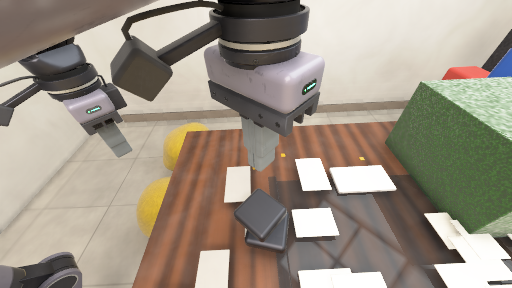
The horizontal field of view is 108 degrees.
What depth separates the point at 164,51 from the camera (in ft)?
0.36

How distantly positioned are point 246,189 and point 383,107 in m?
2.15

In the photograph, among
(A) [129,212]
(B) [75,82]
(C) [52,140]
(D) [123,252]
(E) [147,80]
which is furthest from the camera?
(C) [52,140]

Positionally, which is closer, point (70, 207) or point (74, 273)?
point (74, 273)

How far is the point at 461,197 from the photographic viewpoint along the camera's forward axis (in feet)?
1.15

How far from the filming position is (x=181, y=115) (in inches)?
77.87

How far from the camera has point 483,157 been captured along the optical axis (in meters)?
0.31

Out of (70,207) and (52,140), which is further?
(52,140)

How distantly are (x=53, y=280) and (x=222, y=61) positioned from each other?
90.1 centimetres

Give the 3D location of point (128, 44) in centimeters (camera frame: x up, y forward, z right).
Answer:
(5.2, 9.9, -6.7)

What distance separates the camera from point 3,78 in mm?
1239

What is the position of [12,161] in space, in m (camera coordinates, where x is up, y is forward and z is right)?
(-0.117, 1.263, -1.625)

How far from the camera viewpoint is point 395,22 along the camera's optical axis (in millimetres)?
1486

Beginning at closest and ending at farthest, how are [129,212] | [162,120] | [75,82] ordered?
[75,82], [129,212], [162,120]

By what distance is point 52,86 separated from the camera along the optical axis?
24.4 cm

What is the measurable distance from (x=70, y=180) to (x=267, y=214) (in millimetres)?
1861

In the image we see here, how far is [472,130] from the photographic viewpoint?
32.8 centimetres

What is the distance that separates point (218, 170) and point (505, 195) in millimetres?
524

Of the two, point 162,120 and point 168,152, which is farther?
point 162,120

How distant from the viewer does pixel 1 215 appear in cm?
119.6

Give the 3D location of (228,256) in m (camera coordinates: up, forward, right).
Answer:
(-0.197, 0.331, -0.048)

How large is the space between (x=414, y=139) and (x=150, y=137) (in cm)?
195.4

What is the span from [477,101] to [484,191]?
169mm
